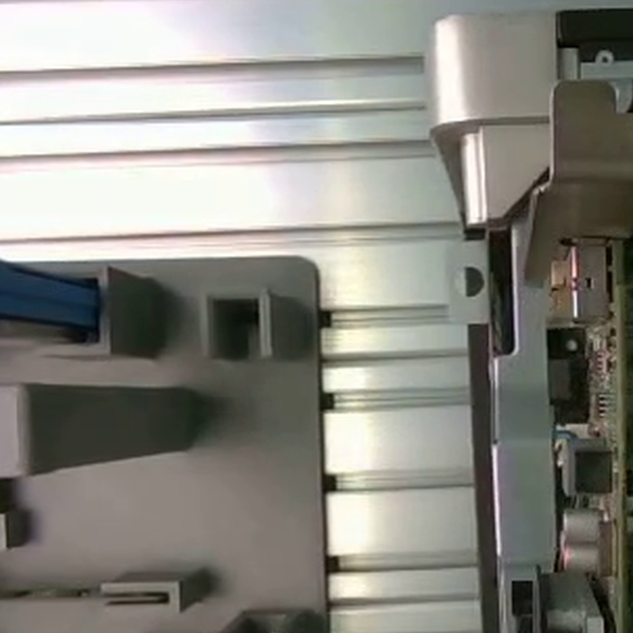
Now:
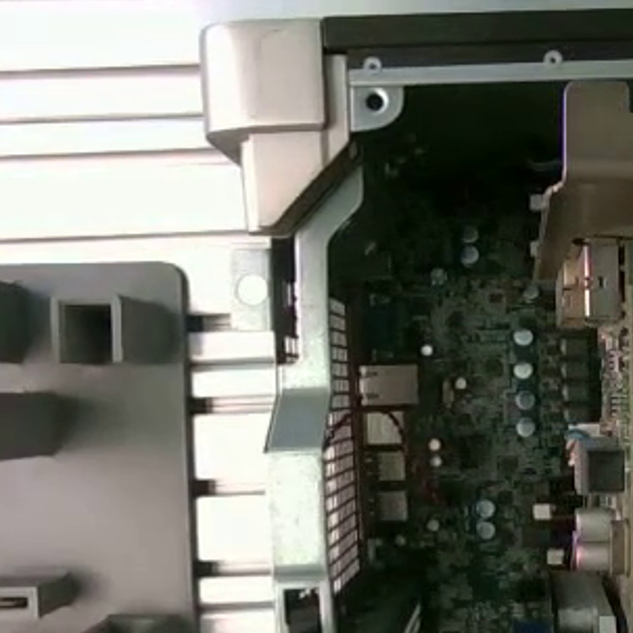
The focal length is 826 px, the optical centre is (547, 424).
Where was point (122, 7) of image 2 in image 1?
[257, 2]
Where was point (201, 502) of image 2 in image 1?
[332, 498]
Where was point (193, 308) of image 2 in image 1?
[325, 303]
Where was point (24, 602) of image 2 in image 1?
[165, 597]
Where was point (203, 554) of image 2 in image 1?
[333, 550]
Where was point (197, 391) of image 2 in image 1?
[327, 387]
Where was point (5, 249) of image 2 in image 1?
[138, 244]
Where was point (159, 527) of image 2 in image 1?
[290, 522]
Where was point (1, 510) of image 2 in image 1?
[133, 506]
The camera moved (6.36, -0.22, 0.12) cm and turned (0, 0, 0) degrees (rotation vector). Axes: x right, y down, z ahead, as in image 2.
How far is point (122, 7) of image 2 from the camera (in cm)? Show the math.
In image 1: (257, 2)
Lens distortion: too large to triangulate
Estimated depth ≈ 38.4 cm
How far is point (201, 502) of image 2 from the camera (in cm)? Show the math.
In image 1: (332, 498)
Lens distortion: small
Corrected for the turn = (332, 498) rotated by (0, 0, 0) degrees = (332, 498)
Disparity in x = 332 - 201 = 131 px
Pixels from centre = 332 - 547 = -215 px
Depth = (focal length * move right - pixels from centre * move ahead) / disparity = (826 * 6.36 - (-215) * 0.12) / 131 = (5253.36 - (-25.8)) / 131 = 5279.16 / 131 = 40.3 cm
